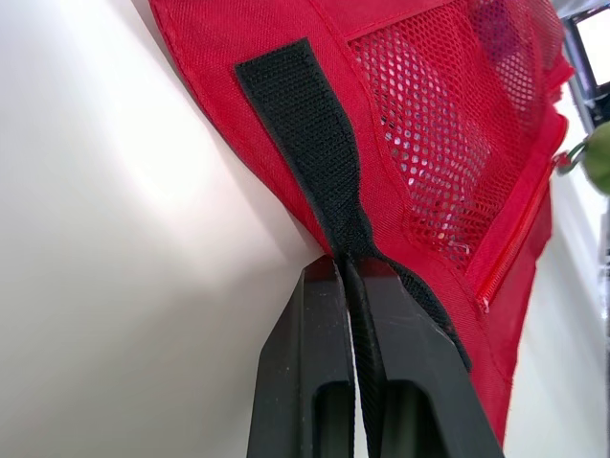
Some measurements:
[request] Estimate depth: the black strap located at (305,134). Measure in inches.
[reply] Approximately 3.8 in.
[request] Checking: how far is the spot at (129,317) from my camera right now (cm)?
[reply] I'd estimate 7.1 cm.
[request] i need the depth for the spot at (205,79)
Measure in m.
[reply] Looks like 0.087 m.
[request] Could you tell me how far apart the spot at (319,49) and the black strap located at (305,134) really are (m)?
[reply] Straight line: 0.028 m.
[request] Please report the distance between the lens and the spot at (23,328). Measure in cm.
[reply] 6.2 cm from the camera.
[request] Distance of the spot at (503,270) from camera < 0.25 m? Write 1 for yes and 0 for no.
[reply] 1
